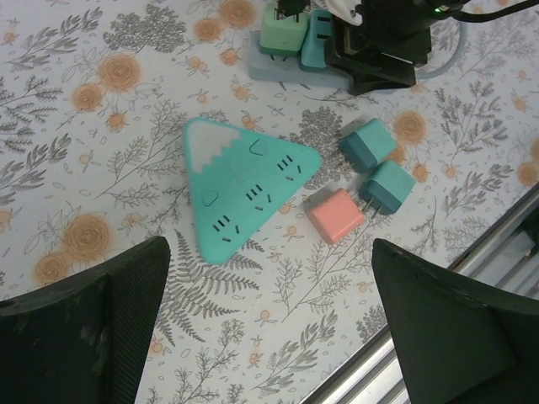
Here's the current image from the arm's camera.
Query: If the next step is grabbing the pink plug at [338, 215], which way, right or left in the camera image, should the gripper head?
1. right 2. left
Result: 1
Query: Someone named the side of the socket at [244, 172] that the pink plug at [338, 215] is on and got it right. Which side did they name, left or right?
1. right 2. left
Result: 1
